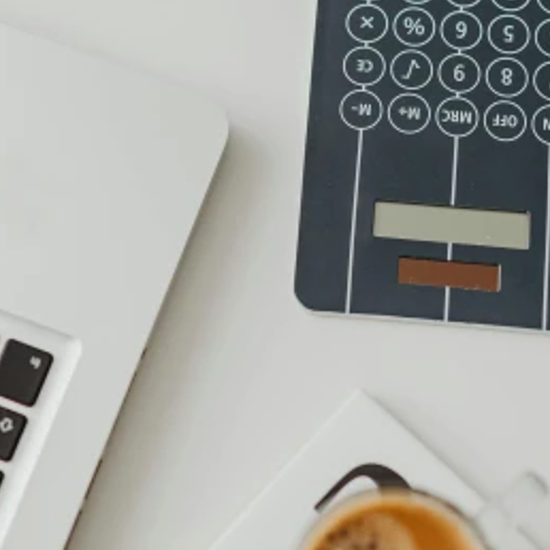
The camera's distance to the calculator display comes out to 725 millimetres.
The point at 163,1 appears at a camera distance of 755 millimetres.
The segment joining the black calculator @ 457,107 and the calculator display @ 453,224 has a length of 39 millimetres.
